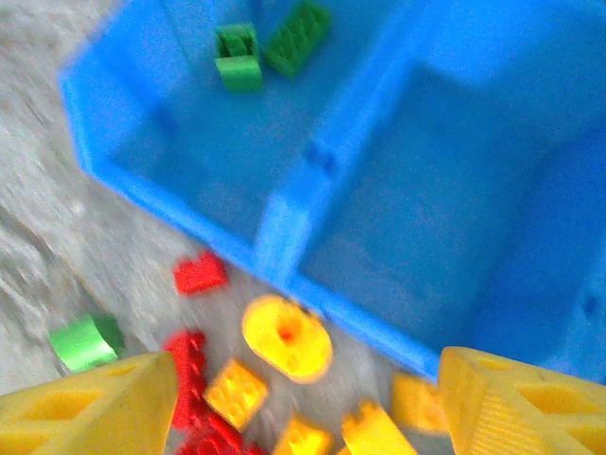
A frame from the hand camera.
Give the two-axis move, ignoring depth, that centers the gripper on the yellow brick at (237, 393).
Left by 4.6 cm; down by 13.7 cm
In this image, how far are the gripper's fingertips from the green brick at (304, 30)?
Approx. 29.5 cm
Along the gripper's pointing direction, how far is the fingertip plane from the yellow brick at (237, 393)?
Approx. 10.9 cm
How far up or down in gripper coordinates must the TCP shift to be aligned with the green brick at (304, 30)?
Up by 9.0 cm
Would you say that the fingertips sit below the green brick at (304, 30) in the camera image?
Yes
